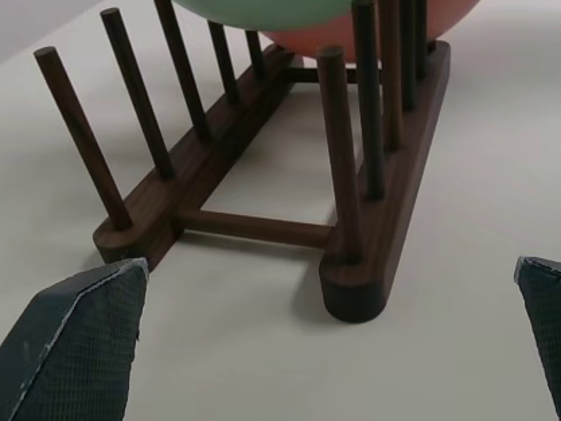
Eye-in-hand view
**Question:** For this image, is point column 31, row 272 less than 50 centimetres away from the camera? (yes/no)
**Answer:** Yes

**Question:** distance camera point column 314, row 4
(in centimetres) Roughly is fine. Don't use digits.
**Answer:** Twenty-three centimetres

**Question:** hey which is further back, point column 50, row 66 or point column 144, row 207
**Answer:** Point column 144, row 207

